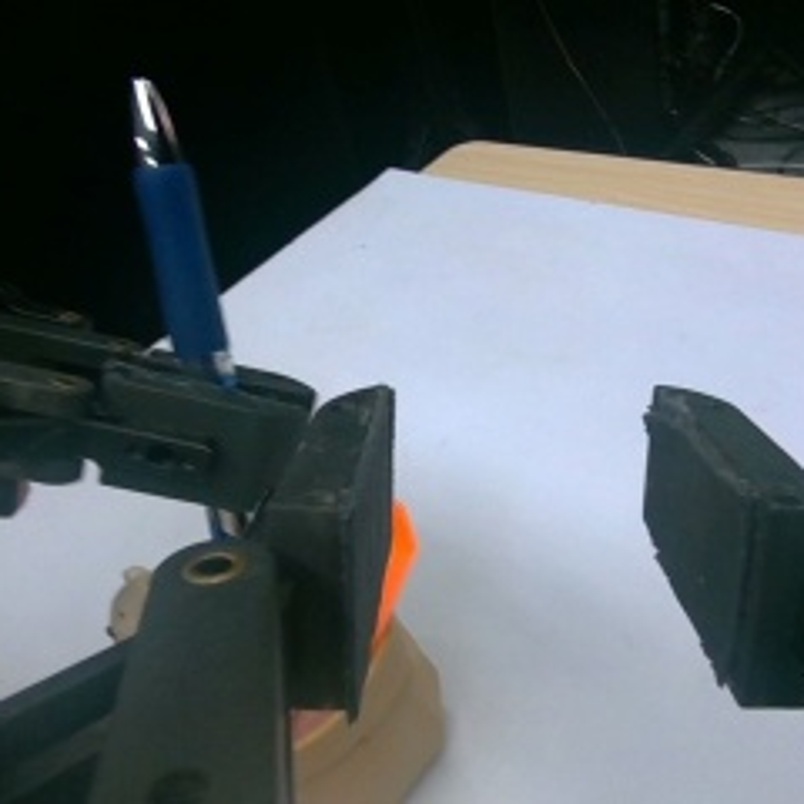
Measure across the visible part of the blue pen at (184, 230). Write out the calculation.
Real size ≈ 1.2 cm
Opposite edges: (147, 238), (206, 226)
Size in the image = √((206 − 147)² + (238 − 226)²) = 60 px
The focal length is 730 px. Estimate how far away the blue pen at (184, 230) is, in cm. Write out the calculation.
Distance from the camera = focal length × real size ÷ size in the image = 730 × 1.2 ÷ 60 = 14.6 cm
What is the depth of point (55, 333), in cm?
16.9
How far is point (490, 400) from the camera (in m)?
0.38
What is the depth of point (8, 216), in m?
0.91
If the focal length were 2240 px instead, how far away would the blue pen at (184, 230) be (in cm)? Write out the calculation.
Distance from the camera = focal length × real size ÷ size in the image = 2240 × 1.2 ÷ 60 = 44.8 cm
